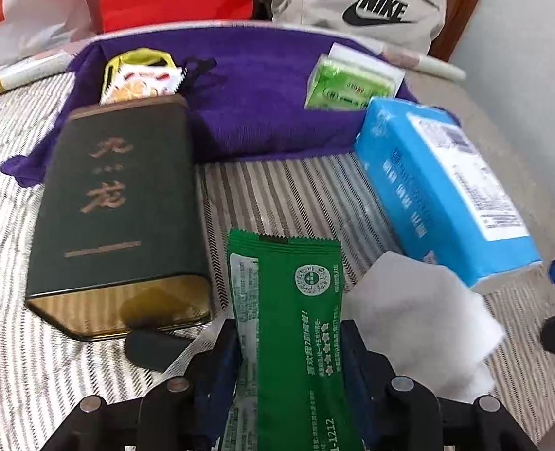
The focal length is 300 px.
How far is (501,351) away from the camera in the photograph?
167 mm

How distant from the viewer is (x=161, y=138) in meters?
0.13

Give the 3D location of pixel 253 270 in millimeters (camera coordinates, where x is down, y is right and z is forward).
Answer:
(19, -10, 125)

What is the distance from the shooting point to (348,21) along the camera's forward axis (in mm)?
376

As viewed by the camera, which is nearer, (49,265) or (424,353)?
(49,265)

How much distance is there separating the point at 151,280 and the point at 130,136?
0.08 meters

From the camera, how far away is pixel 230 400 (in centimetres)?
8.6

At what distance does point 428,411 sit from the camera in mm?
59

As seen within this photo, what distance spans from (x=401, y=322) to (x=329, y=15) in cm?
43.7

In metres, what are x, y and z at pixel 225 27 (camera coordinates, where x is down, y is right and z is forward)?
(-0.244, -0.065, 0.304)

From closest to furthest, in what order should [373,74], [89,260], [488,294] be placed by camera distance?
[89,260], [488,294], [373,74]

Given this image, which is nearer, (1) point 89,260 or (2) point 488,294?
(1) point 89,260

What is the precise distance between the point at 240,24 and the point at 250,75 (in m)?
0.10

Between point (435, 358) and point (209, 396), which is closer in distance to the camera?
point (209, 396)

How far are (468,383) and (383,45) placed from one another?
1.542ft

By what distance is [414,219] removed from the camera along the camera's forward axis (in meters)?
0.18

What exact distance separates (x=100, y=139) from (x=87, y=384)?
12.5 centimetres

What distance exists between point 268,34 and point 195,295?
342 millimetres

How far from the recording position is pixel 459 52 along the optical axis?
556 mm

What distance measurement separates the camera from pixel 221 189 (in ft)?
0.67

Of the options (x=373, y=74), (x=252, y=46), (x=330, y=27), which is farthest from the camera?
(x=330, y=27)

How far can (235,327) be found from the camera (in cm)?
10.8

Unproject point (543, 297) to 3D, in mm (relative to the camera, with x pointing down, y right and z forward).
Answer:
(66, 272, 208)
